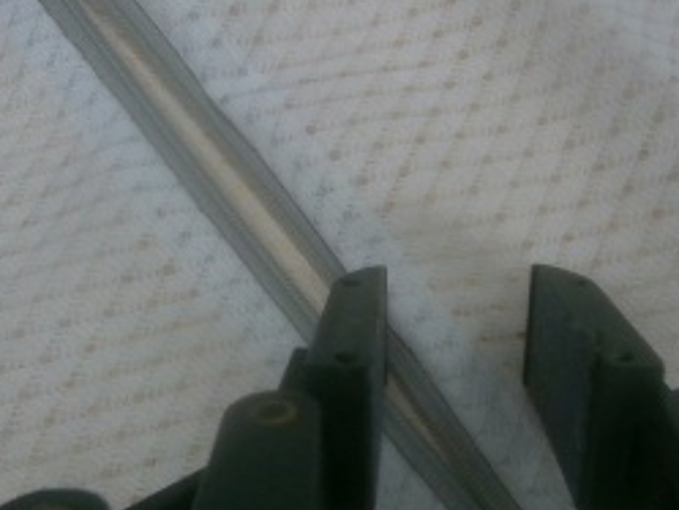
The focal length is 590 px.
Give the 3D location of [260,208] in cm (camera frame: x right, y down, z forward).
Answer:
(-1.7, -1.0, 13.2)

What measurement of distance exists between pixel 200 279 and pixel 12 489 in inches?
2.02

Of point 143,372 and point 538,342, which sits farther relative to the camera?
point 143,372

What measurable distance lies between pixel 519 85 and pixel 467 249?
0.143ft

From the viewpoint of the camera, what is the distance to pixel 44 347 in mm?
132

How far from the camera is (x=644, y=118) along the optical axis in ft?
0.414

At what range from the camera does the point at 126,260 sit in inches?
5.32

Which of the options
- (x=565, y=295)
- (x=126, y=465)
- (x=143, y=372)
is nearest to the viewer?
(x=565, y=295)

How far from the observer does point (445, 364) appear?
100 mm

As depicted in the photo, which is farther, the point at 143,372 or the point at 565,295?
the point at 143,372

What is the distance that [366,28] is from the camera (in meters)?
0.138

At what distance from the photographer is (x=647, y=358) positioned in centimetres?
6.7

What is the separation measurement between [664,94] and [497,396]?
81 millimetres

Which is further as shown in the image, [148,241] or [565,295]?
[148,241]

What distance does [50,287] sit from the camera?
0.444ft

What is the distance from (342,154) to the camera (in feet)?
0.442

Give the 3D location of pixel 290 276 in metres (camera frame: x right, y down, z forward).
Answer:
(-0.009, 0.004, 0.116)

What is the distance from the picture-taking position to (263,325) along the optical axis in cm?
11.3

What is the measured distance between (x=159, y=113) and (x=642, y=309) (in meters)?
0.113

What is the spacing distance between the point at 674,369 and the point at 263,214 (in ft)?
0.287

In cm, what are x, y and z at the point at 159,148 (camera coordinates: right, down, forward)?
(-4.0, -2.4, 14.1)

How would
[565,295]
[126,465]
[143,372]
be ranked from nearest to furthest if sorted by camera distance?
[565,295], [126,465], [143,372]

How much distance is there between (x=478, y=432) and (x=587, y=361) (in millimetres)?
31
